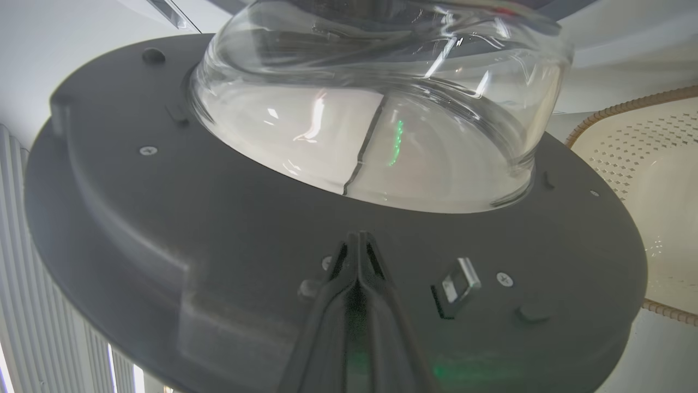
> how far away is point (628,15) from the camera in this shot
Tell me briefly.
The distance between the lens and point (628,15) is 24.3 cm.
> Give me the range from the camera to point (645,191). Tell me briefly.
Point (645,191) lies at roughly 39.1 cm from the camera.
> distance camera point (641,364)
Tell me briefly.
Along the camera's viewing axis, point (641,364) is 39.0 cm out.
